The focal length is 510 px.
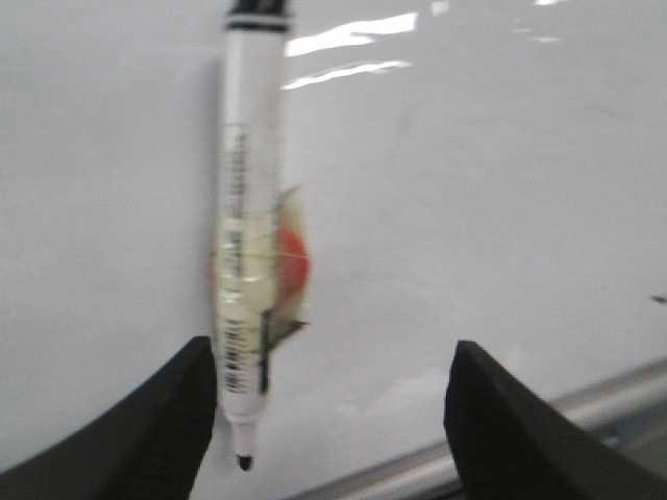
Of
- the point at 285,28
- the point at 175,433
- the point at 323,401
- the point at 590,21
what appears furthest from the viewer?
the point at 323,401

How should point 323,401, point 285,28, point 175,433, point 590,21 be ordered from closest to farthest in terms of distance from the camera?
1. point 175,433
2. point 285,28
3. point 590,21
4. point 323,401

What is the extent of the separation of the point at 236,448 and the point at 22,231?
0.311 feet

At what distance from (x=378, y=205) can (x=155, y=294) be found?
76 millimetres

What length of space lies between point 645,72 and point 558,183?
46 millimetres

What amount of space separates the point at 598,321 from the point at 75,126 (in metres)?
0.198

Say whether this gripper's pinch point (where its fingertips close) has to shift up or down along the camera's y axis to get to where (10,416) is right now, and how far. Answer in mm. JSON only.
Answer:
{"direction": "down", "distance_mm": 25}

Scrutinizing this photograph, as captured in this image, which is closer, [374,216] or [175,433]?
[175,433]

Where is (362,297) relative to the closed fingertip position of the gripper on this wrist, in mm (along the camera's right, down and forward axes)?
(10, -9, 61)

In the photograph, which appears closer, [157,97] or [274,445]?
[157,97]

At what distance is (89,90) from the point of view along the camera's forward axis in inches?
5.51

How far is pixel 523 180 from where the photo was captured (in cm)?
17.8

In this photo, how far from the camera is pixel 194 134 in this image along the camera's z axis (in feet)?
0.488

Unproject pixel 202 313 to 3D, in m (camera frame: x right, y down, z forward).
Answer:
(-0.042, 0.027, 0.166)

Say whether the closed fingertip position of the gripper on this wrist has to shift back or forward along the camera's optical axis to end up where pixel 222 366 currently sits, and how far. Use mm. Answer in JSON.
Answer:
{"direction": "forward", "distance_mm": 36}

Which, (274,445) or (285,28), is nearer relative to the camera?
(285,28)

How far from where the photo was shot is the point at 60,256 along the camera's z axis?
15.1cm

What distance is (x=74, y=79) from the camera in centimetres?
13.9

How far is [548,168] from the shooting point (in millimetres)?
178

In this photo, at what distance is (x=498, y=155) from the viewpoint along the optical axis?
173 mm

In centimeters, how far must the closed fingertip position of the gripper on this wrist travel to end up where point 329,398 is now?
7.7

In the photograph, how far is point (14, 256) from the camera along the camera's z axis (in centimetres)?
14.8

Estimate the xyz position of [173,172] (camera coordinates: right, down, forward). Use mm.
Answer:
(-47, -17, 150)

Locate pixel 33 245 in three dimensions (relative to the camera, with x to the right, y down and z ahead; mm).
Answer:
(-86, 5, 148)

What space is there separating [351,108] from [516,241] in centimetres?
7.8

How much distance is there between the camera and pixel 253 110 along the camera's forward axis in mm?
137

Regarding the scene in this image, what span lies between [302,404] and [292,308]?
0.041m
